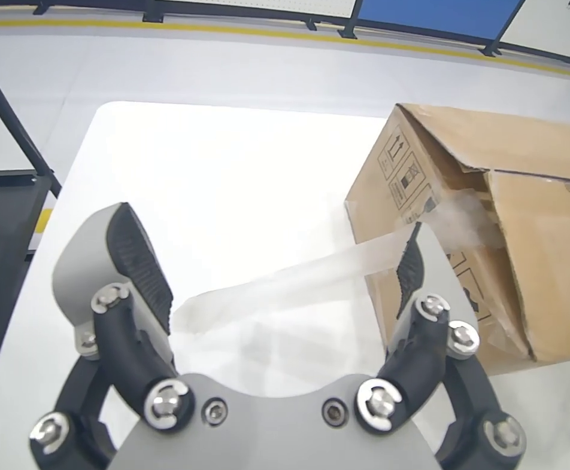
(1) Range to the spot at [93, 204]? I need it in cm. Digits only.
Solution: 34.2
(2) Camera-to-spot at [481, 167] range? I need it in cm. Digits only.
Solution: 19.9
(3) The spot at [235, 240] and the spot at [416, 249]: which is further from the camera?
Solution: spot at [235, 240]
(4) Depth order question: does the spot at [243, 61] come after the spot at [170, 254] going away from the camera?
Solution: Yes
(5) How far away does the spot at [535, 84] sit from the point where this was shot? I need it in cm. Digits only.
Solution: 209.5
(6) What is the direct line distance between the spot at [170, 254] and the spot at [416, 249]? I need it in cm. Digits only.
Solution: 28.5
